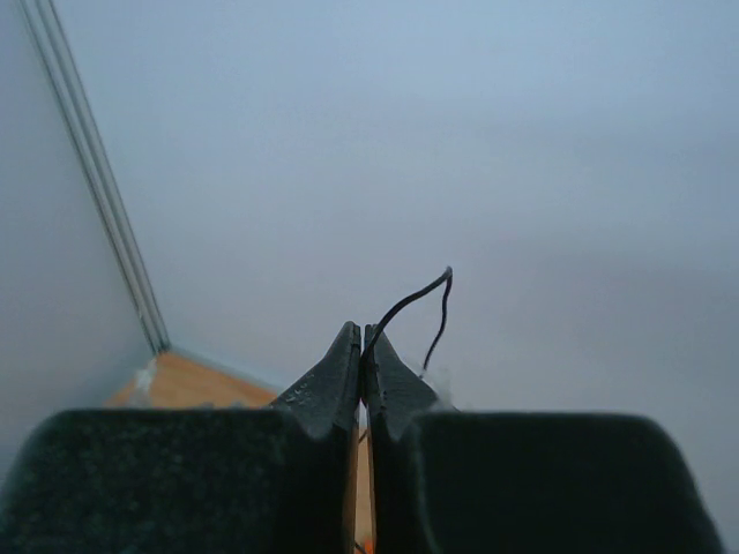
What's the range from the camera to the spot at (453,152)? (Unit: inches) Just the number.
19

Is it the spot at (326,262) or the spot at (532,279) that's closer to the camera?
spot at (532,279)

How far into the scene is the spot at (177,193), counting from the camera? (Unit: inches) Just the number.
28

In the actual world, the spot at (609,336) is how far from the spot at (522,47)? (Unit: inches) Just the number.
13

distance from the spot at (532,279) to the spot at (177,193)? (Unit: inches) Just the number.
22

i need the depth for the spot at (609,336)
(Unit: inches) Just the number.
21

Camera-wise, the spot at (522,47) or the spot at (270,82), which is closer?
spot at (522,47)

